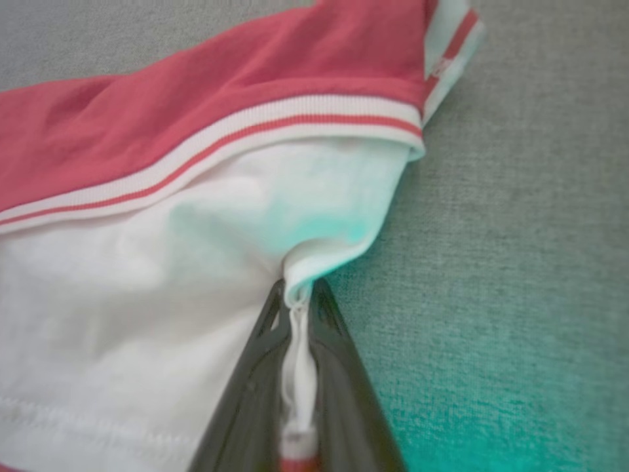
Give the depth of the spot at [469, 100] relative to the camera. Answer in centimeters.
10.9 cm
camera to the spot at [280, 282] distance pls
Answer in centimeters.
9.0 cm
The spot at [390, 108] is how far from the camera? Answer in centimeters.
9.4 cm
